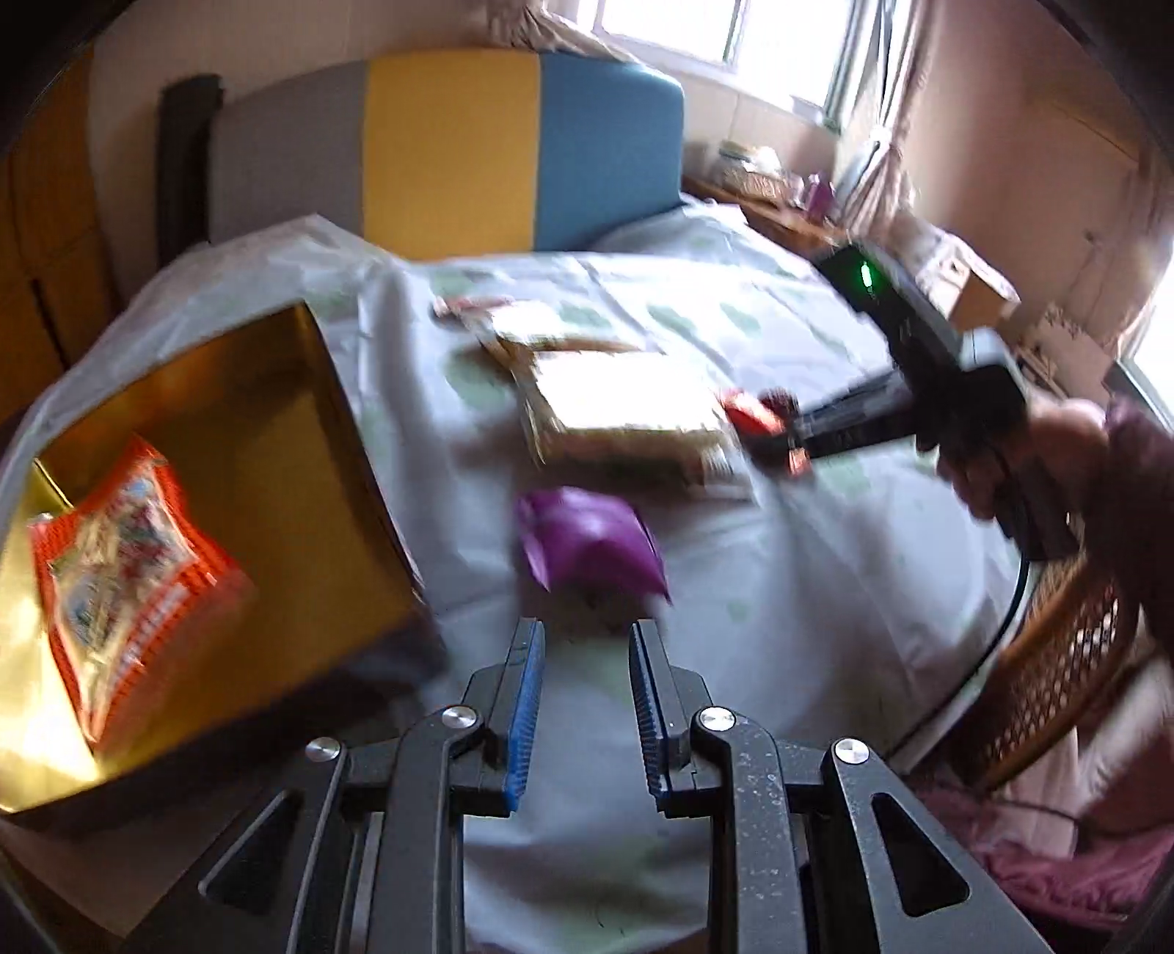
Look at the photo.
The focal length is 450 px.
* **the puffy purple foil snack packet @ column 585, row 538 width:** 4.2 cm
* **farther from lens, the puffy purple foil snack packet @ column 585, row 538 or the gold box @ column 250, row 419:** the gold box
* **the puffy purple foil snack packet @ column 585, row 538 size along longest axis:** 5.9 cm
